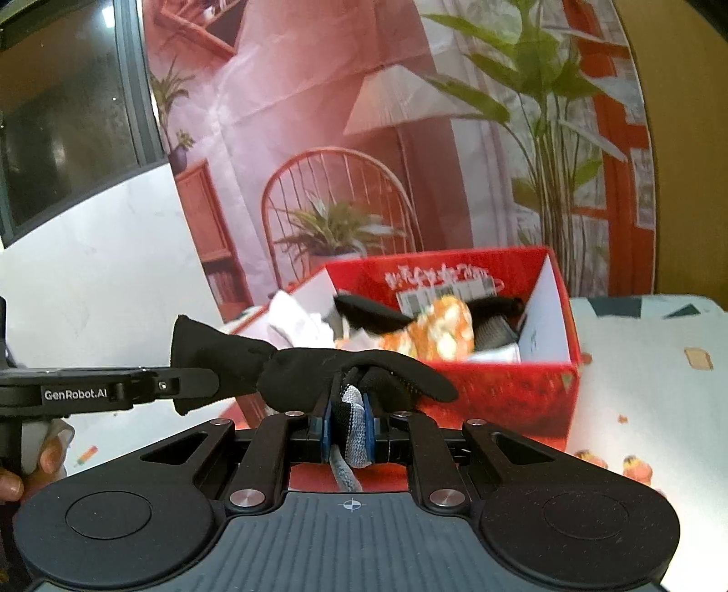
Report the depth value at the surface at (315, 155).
713 mm from the camera.
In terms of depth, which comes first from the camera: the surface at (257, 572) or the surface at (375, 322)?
It's the surface at (257, 572).
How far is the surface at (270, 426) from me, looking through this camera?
Estimated at 89 mm.
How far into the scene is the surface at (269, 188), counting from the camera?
Somewhere near 814 mm.
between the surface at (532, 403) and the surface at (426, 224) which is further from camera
Probably the surface at (426, 224).
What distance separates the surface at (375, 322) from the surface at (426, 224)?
About 363 mm, straight-line.
